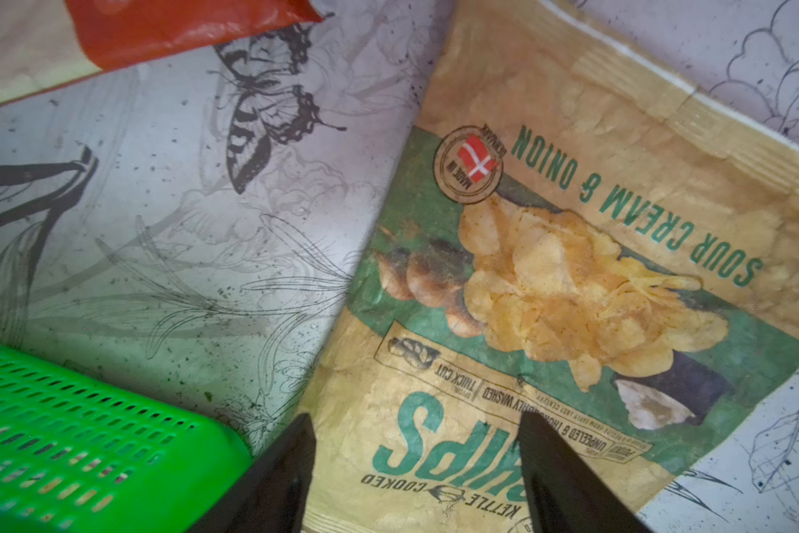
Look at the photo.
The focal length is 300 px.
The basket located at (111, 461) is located 16.0cm from the end effector's fingertips.
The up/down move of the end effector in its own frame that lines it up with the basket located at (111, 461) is 5.6cm down.
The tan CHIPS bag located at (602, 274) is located 10.5cm from the end effector's fingertips.
